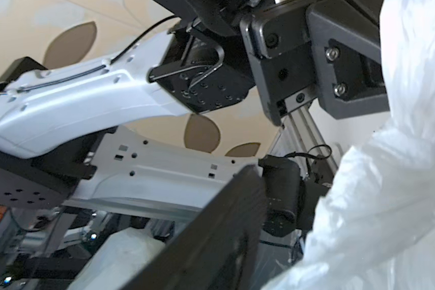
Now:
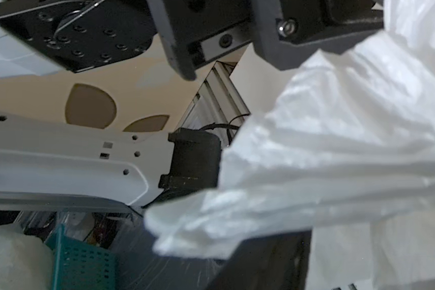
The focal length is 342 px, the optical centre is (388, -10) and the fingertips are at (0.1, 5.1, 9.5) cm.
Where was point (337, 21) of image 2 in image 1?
[375, 83]
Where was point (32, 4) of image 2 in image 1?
[176, 68]
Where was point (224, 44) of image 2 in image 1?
[299, 99]
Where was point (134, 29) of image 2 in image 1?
[237, 85]
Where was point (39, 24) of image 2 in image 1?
[179, 81]
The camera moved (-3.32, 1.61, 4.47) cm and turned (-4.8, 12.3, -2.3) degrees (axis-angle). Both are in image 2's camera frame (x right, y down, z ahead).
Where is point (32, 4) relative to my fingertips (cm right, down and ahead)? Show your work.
In image 1: (176, 68)
Lens distortion: small, but non-square pixels can throw off triangulation
Depth by eye ≈ 20.3 cm
Right of the camera = (x − centre x) × depth ÷ focal length = (32 − 388) × 20.3 ÷ 342 = -21.1 cm
Down from the camera = (y − centre y) × depth ÷ focal length = (4 − (-10)) × 20.3 ÷ 342 = 0.8 cm
From the fingertips = (right, down, depth) − fingertips = (-21.1, 0.8, 20.3) − (0.1, 5.1, 9.5) = (-21.2, -4.3, 10.8) cm
Would closing now pinch that exact spot? no
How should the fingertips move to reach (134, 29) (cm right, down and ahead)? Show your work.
In image 1: (237, 85)
Lens distortion: small, but non-square pixels can throw off triangulation
Depth by eye ≈ 20.9 cm
Right of the camera ≈ -15.6 cm
Down from the camera ≈ 2.2 cm
From the fingertips = (right, down, depth) − fingertips = (-15.6, 2.2, 20.9) − (0.1, 5.1, 9.5) = (-15.7, -2.9, 11.4) cm
Would closing now pinch that exact spot? no
